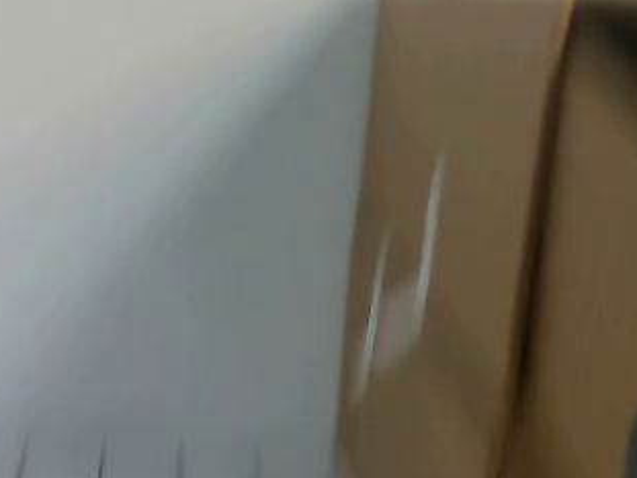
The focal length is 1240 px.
pixel (205, 200) camera distance ... 64.1 cm
pixel (242, 183) z-depth ... 64.0 cm
lens-to-pixel (101, 78) distance ... 61.9 cm
pixel (304, 423) distance from lens ... 67.6 cm
depth to pixel (287, 72) ... 62.7 cm
pixel (197, 374) depth value ... 66.4 cm
pixel (171, 134) camera range ... 63.0 cm
